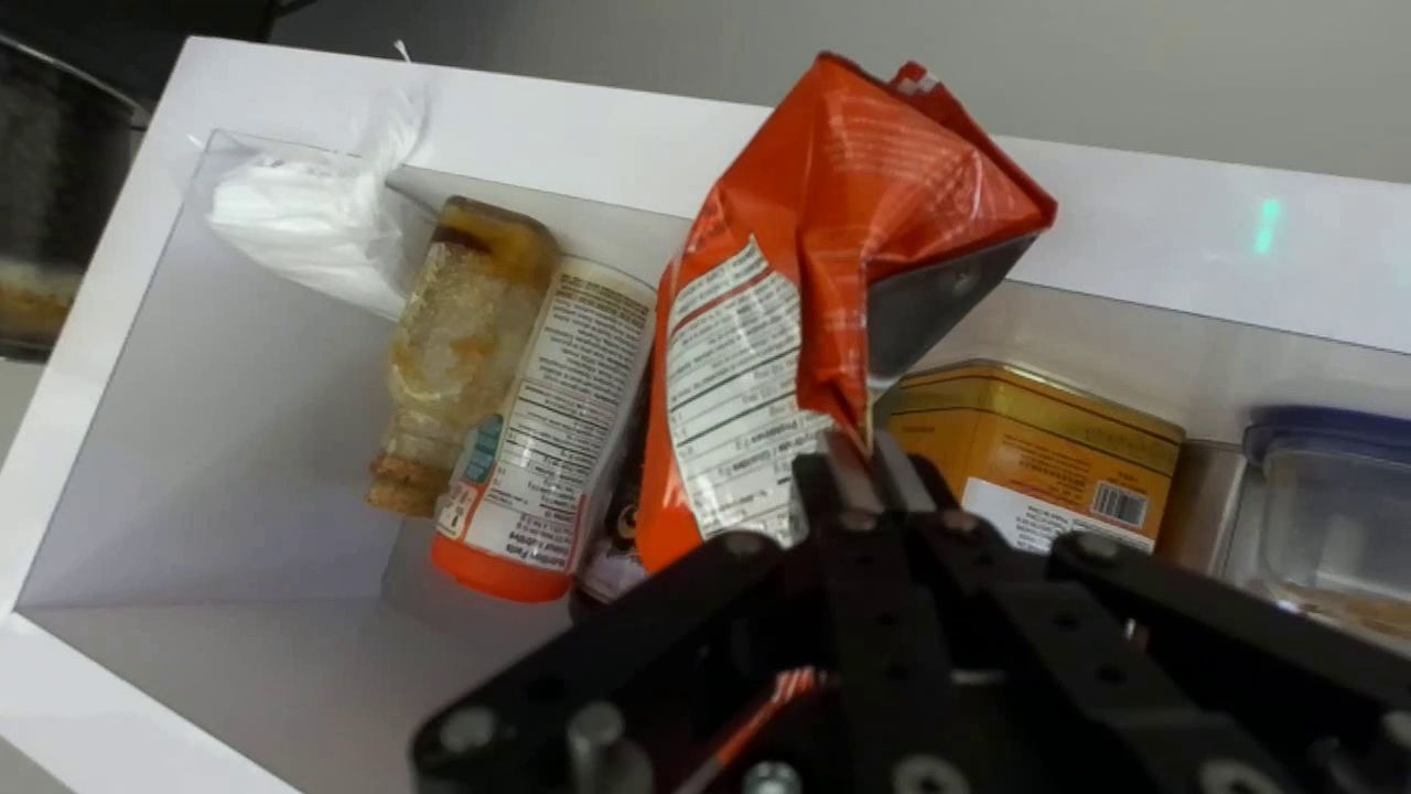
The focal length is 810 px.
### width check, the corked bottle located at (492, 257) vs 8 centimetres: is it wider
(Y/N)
N

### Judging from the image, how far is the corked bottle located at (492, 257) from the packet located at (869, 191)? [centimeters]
Best guess: 18.3 centimetres.

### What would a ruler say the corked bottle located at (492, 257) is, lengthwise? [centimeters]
It measures roughly 11.9 centimetres.

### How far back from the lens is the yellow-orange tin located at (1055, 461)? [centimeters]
That's 29.1 centimetres.

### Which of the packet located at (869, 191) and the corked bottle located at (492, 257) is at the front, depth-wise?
The packet is closer to the camera.

